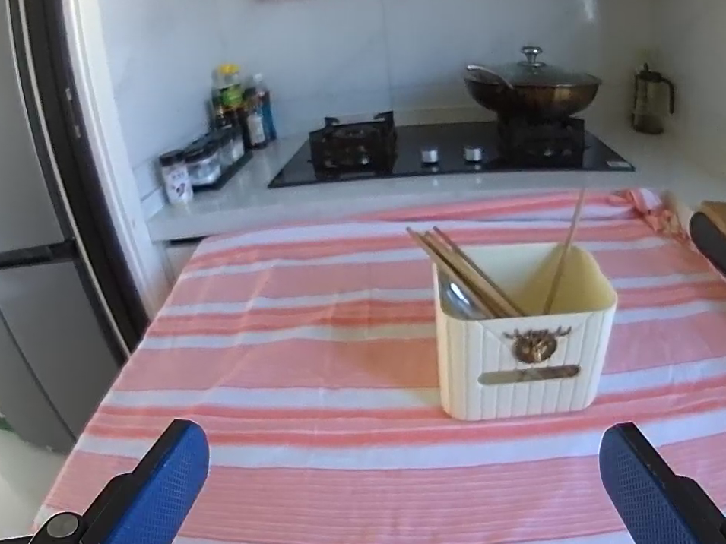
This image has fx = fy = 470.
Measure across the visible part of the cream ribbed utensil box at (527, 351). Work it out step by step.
True size ~ 17.7 cm
Endpoints: (522, 243), (531, 415)
Size in pixels = sqrt((531 - 522)**2 + (415 - 243)**2) = 172 px
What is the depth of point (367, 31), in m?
1.161
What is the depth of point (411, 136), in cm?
114.3
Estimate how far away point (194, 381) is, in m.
0.518
